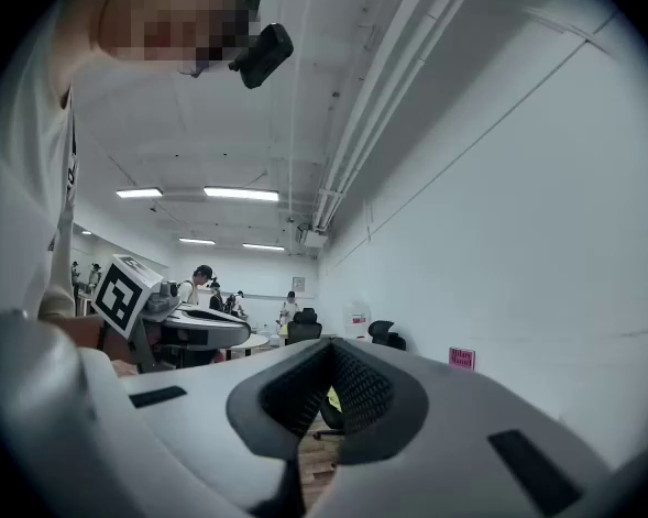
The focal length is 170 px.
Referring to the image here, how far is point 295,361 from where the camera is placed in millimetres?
80

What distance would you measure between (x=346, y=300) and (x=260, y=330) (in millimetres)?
4218

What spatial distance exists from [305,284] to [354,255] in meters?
3.972

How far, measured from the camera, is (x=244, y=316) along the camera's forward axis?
5.493 m

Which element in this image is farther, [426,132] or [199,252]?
[199,252]

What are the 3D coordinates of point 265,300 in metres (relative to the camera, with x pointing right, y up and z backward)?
(-2.129, -1.516, -5.796)

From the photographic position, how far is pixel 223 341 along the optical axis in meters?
0.167

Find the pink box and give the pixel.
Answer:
[460,359]

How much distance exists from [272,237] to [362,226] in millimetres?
3888

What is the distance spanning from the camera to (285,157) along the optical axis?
265.0 cm

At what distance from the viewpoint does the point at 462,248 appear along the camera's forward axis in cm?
78.4

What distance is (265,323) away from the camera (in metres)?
5.605

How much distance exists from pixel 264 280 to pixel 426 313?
5.726m

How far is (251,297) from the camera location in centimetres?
570.4

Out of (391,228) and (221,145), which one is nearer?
(391,228)

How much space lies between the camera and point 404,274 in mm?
1347

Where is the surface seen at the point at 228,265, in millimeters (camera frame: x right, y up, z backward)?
(-3578, -239, -5763)

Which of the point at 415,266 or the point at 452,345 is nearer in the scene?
the point at 452,345
